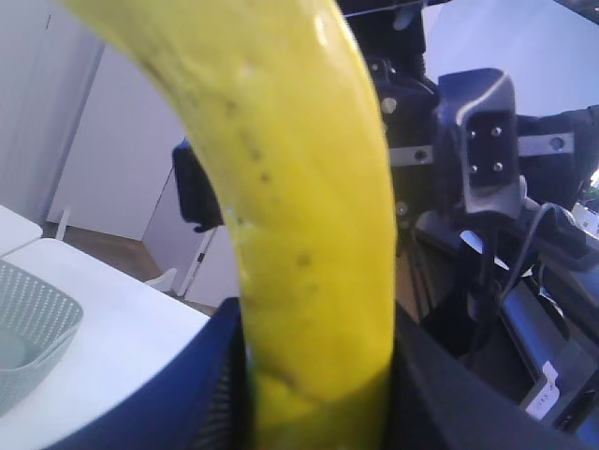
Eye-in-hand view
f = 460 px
(1) quick check: pixel x=9, y=206 or pixel x=217, y=349 closer to cam?
Solution: pixel x=217, y=349
(2) Find the distance between the banana at x=309, y=234 and the camera.
Solution: 77 millimetres
(3) What's the camera's distance to pixel x=538, y=85?
Solution: 3085 millimetres
(4) Give the depth of pixel x=312, y=193 relative to the camera.
Solution: 75 millimetres
(5) how far apart the banana at x=309, y=234 and pixel x=217, y=349
Solution: 32 millimetres
(6) Relative to the camera, is pixel x=392, y=413 nearer than pixel x=164, y=412?
Solution: no
(7) How far does the camera sit from pixel x=303, y=96?
Solution: 72 millimetres
(8) For the log: distance between pixel x=538, y=85 and pixel x=303, y=96?
Solution: 3497 millimetres
